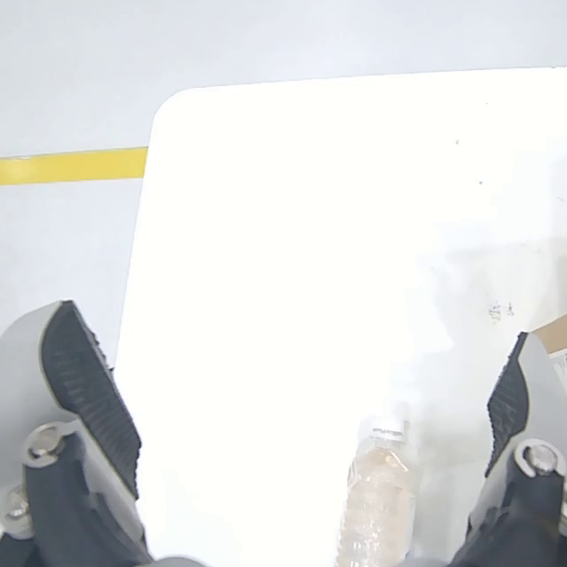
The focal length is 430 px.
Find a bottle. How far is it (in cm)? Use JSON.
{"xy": [375, 538], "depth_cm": 39.4}
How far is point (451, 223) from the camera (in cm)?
44.7
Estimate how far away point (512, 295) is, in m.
0.422
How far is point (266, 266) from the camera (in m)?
0.471
